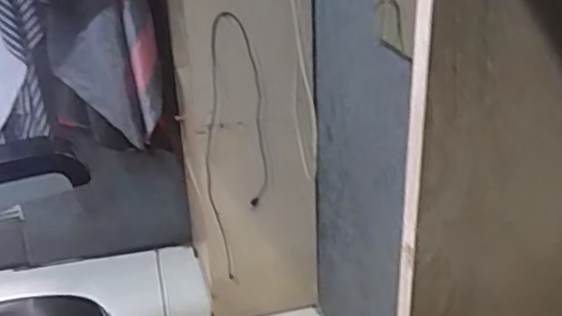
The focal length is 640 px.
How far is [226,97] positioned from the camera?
5.307 feet

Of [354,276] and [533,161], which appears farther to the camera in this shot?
[354,276]

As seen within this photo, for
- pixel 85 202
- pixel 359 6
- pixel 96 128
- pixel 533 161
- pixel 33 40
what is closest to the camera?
pixel 533 161

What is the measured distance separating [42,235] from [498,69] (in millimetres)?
1873

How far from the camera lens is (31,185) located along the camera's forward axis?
3.003 ft

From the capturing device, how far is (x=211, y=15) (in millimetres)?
1451

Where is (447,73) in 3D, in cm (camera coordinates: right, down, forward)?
(6.8, -3.5, 26.1)

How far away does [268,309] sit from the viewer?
175.0 centimetres

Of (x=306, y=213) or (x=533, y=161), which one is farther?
(x=306, y=213)

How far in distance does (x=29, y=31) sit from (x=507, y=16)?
1441mm

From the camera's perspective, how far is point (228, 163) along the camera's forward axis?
1.59 metres

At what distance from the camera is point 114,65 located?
1644 mm

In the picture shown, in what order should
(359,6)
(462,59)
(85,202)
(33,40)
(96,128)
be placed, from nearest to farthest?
(462,59) → (359,6) → (33,40) → (96,128) → (85,202)

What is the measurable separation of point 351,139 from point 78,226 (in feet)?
3.14

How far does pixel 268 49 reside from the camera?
148.8 centimetres

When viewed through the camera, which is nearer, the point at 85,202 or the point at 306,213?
the point at 306,213

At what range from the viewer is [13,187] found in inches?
35.85

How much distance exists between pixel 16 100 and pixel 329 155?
2.627 feet

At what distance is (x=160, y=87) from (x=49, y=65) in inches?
12.14

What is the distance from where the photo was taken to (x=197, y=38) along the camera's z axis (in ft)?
4.98

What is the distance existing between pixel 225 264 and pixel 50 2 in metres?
0.79

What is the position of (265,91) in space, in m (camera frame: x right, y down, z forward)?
(-0.038, -0.165, 1.576)

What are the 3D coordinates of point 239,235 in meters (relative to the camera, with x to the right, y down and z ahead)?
(-0.108, 0.202, 1.679)
